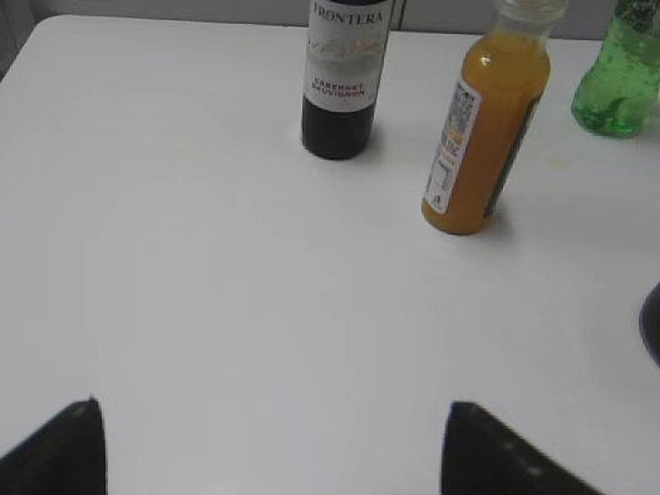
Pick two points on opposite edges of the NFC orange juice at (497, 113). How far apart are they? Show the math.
Real size ≈ 5.2 cm
Edges: (452, 100), (530, 123)
Apparent size = √((530 − 452)² + (123 − 100)²) = 81 px
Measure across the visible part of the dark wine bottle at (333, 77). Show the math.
Real size ≈ 5.9 cm
Edges: (305, 74), (379, 82)
Apparent size = √((379 − 305)² + (82 − 74)²) = 74 px
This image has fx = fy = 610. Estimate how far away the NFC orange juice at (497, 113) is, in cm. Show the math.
Depth = focal length × real size / apparent size = 610 × 5.2 / 81 = 39.2 cm
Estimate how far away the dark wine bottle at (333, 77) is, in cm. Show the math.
Depth = focal length × real size / apparent size = 610 × 5.9 / 74 = 48.6 cm
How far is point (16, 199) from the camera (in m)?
0.513
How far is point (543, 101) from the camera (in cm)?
58.3
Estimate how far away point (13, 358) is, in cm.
41.0
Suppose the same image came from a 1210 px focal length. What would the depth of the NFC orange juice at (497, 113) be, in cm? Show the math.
Depth = focal length × real size / apparent size = 1210 × 5.2 / 81 = 77.7 cm
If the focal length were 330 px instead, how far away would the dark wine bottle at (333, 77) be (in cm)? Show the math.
Depth = focal length × real size / apparent size = 330 × 5.9 / 74 = 26.3 cm
